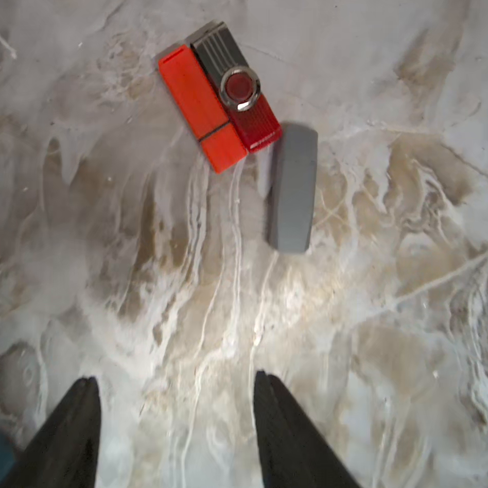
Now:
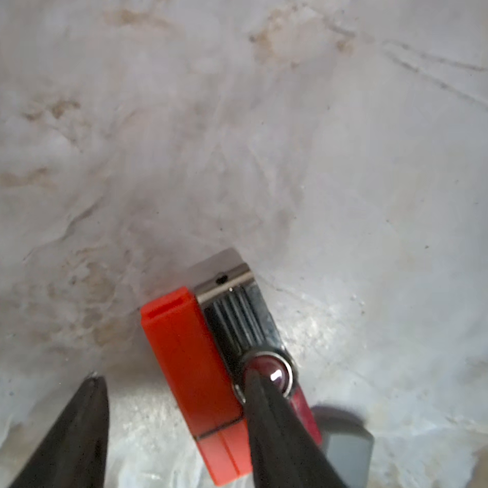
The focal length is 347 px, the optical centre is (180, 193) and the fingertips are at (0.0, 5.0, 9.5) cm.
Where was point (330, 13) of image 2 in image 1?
out of view
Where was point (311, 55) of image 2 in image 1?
out of view
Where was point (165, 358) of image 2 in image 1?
[175, 89]
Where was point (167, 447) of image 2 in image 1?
[184, 163]
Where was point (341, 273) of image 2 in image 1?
[283, 31]
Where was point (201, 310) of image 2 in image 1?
[195, 52]
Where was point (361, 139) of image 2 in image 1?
out of view
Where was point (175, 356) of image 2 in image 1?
[181, 87]
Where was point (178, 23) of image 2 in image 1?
out of view
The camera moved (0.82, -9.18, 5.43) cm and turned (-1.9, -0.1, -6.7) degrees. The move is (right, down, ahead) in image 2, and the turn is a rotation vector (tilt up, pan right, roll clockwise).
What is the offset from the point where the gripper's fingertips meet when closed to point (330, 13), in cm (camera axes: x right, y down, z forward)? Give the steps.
In image 1: out of view, so can't triangulate
Depth by eye ≈ 9.7 cm
Right of the camera ≈ 4.2 cm
Down from the camera ≈ -4.7 cm
Offset = (right, down, depth) − fingertips = (4.2, -4.7, 9.7) − (0.0, 5.0, 9.5) = (4.2, -9.7, 0.2) cm
Would the fingertips close on that exact spot? no
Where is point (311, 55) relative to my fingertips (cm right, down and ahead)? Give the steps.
In image 1: out of view, so can't triangulate
Depth by eye ≈ 9.8 cm
Right of the camera ≈ 3.7 cm
Down from the camera ≈ -3.7 cm
Offset = (right, down, depth) − fingertips = (3.7, -3.7, 9.8) − (0.0, 5.0, 9.5) = (3.7, -8.7, 0.3) cm
Would the fingertips close on that exact spot? no
